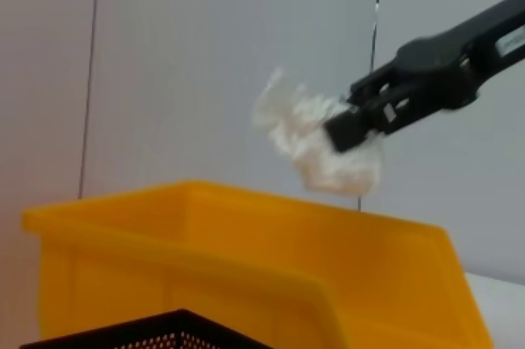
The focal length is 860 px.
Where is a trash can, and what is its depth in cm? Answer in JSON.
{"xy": [261, 269], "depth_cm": 38.7}
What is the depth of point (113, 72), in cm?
58.0
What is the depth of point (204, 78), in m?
0.666
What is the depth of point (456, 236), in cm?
87.8
